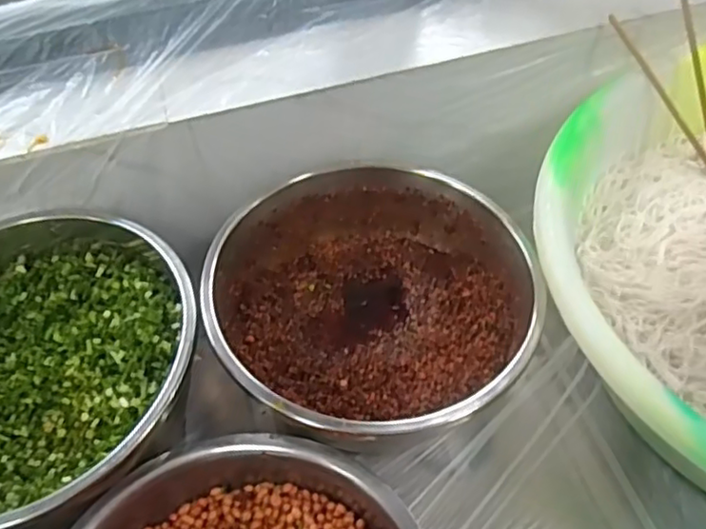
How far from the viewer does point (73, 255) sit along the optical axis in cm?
79.4

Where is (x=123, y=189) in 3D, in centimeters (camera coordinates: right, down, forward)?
(-26.9, -8.7, 75.9)

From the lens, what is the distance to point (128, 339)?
0.706 meters

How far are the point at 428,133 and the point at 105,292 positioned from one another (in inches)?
17.12

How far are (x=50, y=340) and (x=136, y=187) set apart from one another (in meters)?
0.196

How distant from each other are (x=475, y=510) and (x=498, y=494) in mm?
33

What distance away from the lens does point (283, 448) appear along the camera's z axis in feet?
2.006

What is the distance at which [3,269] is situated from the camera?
78.6 centimetres

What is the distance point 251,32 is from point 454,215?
33.7cm

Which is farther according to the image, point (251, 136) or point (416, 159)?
point (416, 159)

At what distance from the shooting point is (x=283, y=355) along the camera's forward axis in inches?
28.55

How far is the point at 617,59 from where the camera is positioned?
0.820m

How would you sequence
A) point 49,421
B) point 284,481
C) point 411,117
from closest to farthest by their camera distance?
point 284,481
point 49,421
point 411,117

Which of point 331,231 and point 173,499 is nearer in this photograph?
point 173,499

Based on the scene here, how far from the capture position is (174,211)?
780 millimetres

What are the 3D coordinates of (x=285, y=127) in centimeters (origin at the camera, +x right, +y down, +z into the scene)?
(-7.8, -15.9, 75.2)

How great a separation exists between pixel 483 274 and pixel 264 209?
0.274m

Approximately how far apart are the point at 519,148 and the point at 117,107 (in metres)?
0.523

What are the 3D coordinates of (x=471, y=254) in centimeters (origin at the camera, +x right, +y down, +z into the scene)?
(14.7, -1.2, 80.6)

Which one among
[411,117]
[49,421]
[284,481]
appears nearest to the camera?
[284,481]

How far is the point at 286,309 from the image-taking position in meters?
0.786

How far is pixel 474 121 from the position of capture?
0.835 m
